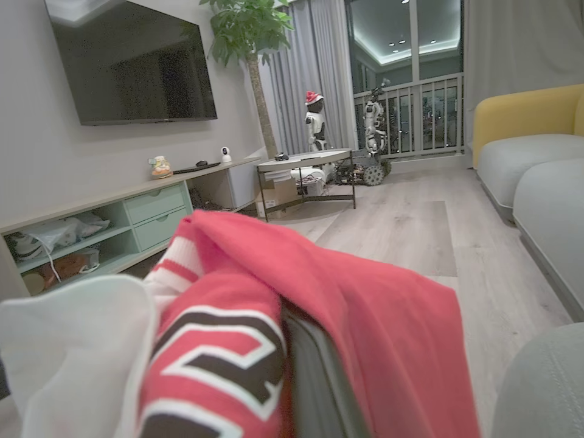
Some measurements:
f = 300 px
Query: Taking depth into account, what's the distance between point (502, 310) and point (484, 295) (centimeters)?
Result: 9.2cm.
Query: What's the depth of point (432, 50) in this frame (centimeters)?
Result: 345.8cm.
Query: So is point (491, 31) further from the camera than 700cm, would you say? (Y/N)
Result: N.
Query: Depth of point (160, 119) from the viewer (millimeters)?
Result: 2065mm.
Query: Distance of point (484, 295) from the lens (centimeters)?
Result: 109.1cm.
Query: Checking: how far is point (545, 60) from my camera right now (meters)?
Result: 2.726m.
